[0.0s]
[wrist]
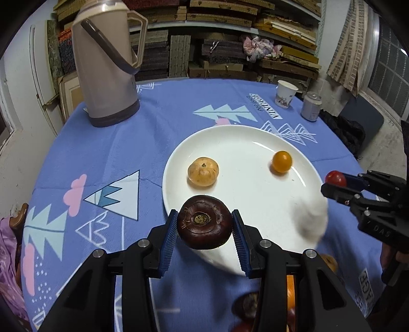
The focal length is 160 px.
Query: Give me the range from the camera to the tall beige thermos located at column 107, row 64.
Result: 22.6 cm
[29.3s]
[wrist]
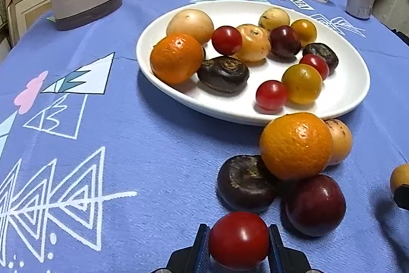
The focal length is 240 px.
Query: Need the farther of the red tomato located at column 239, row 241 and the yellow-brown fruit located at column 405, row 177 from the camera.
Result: The yellow-brown fruit
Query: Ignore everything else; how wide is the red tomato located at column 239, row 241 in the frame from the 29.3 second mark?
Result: 2.9 cm
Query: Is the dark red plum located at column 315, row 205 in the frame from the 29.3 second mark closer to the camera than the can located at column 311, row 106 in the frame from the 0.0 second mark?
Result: Yes
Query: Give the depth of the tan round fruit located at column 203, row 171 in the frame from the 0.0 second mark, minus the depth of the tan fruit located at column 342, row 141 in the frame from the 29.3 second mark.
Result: 4.9 cm
